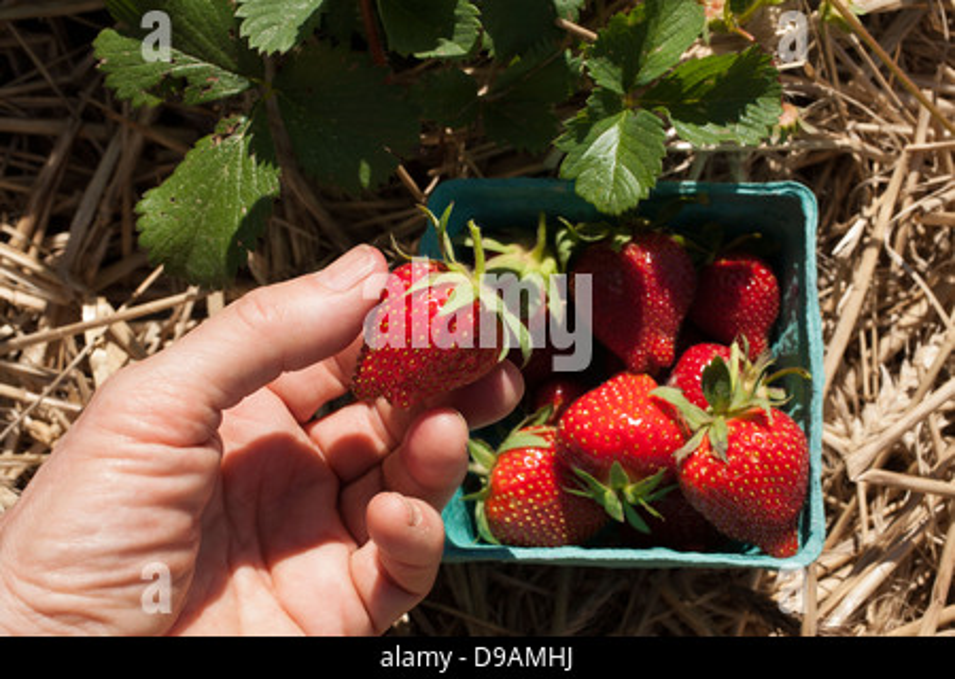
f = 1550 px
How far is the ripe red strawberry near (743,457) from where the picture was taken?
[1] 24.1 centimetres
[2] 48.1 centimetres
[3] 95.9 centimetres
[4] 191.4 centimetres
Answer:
2
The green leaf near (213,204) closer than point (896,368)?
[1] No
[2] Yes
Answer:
2
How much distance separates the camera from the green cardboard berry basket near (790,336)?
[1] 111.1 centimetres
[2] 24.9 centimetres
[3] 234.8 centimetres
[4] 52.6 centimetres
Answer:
4
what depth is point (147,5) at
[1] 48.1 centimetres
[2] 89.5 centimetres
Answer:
1
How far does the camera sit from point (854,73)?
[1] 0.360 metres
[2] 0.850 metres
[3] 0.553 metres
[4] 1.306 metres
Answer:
3
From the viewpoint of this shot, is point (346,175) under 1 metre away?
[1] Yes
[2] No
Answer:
1
